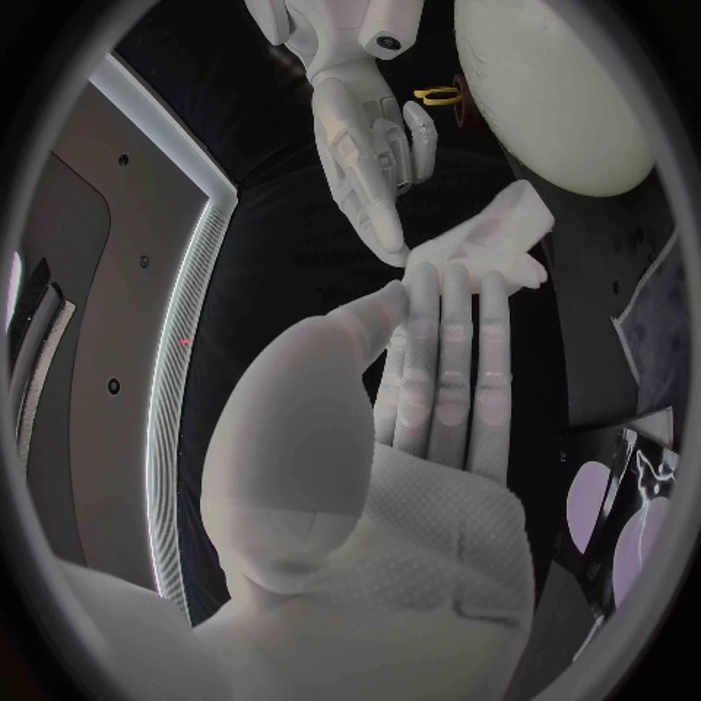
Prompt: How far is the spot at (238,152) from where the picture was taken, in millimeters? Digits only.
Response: 989

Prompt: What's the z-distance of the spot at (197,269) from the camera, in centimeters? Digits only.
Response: 104.8

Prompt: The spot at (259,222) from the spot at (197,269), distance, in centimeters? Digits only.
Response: 50.4

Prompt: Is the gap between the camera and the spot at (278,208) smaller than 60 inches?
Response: yes

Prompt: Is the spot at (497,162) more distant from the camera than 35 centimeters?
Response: yes

